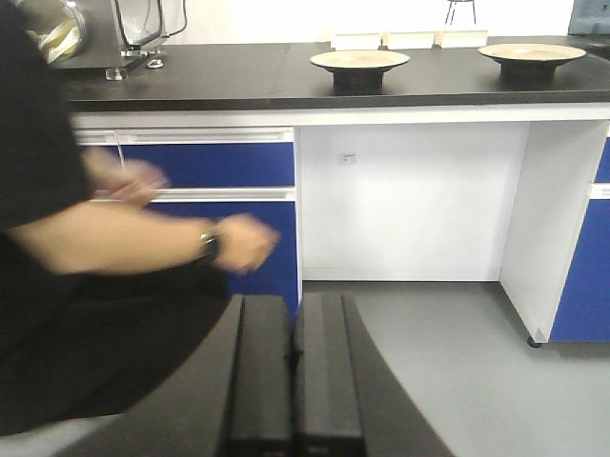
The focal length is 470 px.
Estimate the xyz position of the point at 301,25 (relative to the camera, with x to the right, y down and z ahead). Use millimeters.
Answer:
(30, -623, 1602)

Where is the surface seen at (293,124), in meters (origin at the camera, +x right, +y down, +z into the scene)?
(0.001, -0.182, 1.012)

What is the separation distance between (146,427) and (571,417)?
1352mm

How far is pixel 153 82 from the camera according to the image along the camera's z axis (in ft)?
3.722

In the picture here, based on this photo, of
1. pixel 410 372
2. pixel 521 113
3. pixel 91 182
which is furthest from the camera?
pixel 410 372

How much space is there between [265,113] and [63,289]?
20.49 inches

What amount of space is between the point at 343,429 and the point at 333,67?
98.3 cm

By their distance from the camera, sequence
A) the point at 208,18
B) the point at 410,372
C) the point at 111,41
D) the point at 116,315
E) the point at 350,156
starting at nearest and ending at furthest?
the point at 116,315 → the point at 111,41 → the point at 410,372 → the point at 350,156 → the point at 208,18

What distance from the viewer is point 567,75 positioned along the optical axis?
1.055 meters

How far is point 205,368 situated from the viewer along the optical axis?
8.6cm

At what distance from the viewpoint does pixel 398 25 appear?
1.540 m

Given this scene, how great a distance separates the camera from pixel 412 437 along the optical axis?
0.067 metres

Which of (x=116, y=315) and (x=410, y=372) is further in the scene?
(x=410, y=372)

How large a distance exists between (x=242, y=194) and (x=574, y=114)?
2.370 ft

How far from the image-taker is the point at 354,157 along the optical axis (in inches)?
55.93

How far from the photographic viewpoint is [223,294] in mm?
823

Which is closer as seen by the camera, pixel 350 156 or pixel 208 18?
pixel 350 156

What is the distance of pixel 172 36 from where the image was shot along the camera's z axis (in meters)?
1.636

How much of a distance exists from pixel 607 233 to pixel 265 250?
0.848m

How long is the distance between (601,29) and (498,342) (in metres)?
1.015

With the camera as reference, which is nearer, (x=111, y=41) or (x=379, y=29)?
(x=111, y=41)

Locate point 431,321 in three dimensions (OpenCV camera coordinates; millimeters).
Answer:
(426, 347, 1454)

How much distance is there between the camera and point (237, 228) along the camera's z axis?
70.0 centimetres
